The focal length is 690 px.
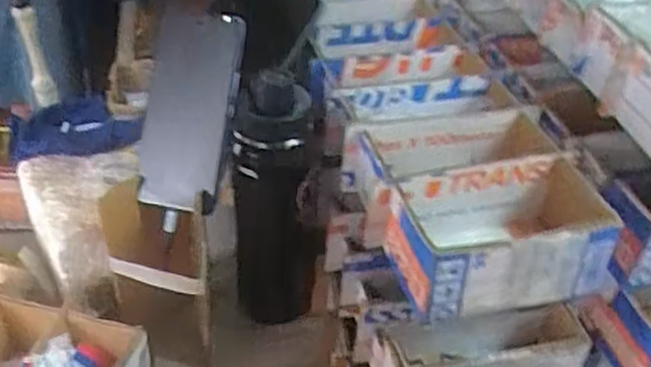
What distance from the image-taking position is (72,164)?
0.746 m

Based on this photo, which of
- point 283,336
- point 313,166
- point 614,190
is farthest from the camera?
point 283,336

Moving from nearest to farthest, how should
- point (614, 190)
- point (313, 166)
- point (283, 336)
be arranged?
point (614, 190) < point (313, 166) < point (283, 336)

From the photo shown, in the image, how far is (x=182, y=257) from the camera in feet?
1.953

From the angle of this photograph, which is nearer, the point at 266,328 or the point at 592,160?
the point at 592,160

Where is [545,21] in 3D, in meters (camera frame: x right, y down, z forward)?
(0.213, -0.157, 0.673)

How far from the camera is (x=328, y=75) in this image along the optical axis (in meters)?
0.684

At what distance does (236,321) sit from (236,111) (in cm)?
26.2

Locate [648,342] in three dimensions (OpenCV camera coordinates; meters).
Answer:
(0.261, 0.128, 0.555)

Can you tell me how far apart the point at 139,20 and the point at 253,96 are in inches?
28.62

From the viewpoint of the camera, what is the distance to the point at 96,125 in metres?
0.781

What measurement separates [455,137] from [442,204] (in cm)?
8.4

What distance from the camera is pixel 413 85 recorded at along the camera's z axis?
64.9 cm

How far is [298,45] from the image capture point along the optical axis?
0.706 meters

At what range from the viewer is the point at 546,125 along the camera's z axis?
2.093 ft

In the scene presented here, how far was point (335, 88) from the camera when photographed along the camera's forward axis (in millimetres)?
633

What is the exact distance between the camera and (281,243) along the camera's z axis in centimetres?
71.6

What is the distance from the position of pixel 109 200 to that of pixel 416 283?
27.8 centimetres

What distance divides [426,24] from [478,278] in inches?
14.15

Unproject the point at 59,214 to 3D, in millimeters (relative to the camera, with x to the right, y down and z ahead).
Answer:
(-262, 31, 684)

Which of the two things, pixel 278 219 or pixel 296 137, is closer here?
pixel 296 137

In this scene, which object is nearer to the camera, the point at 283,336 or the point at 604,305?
the point at 604,305

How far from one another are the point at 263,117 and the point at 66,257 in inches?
10.49
